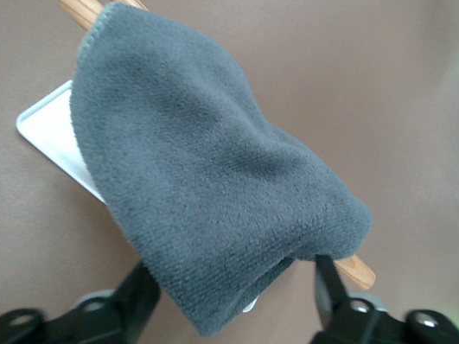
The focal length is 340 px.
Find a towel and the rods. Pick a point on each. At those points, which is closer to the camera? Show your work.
Towel: pixel (206, 180), depth ~ 13.7 cm
Rods: pixel (85, 2), depth ~ 15.9 cm
Compare the depths: 13.7 < 15.9
Closer: towel
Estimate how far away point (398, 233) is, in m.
0.443
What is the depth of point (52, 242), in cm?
23.1
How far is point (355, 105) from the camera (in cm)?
47.6
